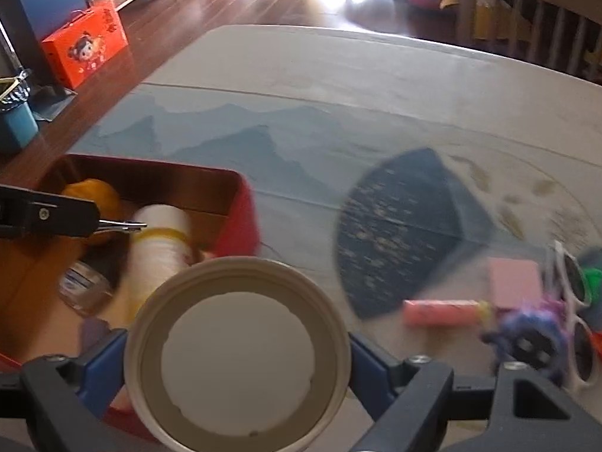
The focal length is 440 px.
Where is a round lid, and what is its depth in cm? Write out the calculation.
Location: (236, 361)
Edges: (125, 358), (350, 358)
Apparent span = 350 − 125 = 225 px
Real span ≈ 6.3 cm
Distance = focal length × real span ÷ apparent span = 440 × 6.3 ÷ 225 = 12.3 cm
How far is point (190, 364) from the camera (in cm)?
12.5
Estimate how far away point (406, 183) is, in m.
0.363
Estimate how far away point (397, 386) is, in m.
0.097
